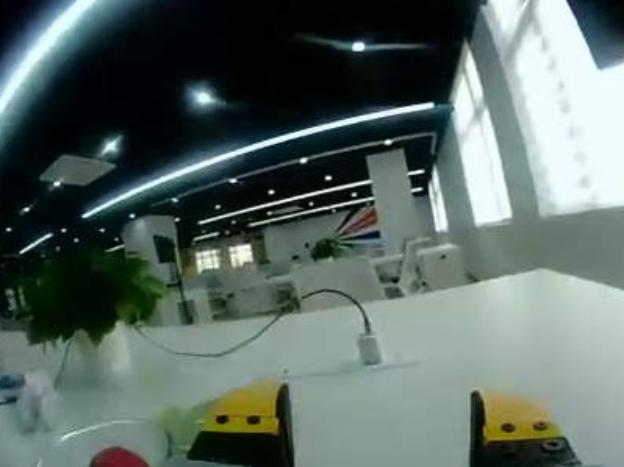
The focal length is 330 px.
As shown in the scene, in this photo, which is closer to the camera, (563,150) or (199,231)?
(563,150)

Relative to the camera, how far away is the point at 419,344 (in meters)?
0.543

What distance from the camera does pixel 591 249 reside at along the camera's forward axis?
116.4cm

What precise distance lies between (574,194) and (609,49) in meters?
1.312

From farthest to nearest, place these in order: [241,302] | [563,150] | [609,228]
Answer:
[241,302]
[563,150]
[609,228]

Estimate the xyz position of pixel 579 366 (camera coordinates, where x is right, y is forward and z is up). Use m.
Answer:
(0.300, 0.268, -0.161)

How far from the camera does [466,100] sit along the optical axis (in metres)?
3.132

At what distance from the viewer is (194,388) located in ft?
1.756

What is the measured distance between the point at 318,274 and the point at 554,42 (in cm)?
170.8

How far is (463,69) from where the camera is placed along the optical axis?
9.870 ft

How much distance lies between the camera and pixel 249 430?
0.078m

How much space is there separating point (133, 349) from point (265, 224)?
432.9 cm

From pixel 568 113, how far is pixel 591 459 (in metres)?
1.679

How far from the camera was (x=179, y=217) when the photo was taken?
18.267 feet

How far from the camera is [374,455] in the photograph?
25.4 centimetres

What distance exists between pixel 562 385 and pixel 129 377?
2.693 feet

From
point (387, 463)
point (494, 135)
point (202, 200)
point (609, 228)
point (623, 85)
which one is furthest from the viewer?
point (202, 200)

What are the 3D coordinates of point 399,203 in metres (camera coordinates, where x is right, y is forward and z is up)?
(1.313, 4.852, 0.452)

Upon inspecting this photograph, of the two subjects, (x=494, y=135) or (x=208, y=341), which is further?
(x=494, y=135)

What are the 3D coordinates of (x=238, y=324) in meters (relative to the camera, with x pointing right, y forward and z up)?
(-0.277, 1.155, -0.321)

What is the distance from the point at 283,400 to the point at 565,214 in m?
1.905

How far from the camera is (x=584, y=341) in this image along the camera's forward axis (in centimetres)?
32.1

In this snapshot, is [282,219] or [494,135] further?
[282,219]
